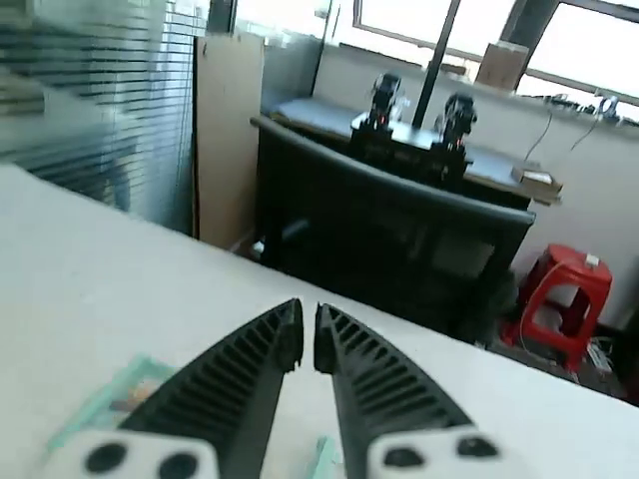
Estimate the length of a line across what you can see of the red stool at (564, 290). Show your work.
Actual span ≈ 43.0 cm
Opposite edges: (543, 343), (580, 252)
Apparent span = √((580 − 543)² + (343 − 252)²) = 98 px
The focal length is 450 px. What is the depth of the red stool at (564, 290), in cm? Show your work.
Distance from the camera = focal length × actual span / apparent span = 450 × 43.0 / 98 = 197.4 cm
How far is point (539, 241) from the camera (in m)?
2.107
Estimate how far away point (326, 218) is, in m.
0.780
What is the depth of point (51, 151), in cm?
91.2
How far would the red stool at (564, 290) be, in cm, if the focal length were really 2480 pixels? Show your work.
Distance from the camera = focal length × actual span / apparent span = 2480 × 43.0 / 98 = 1088.2 cm
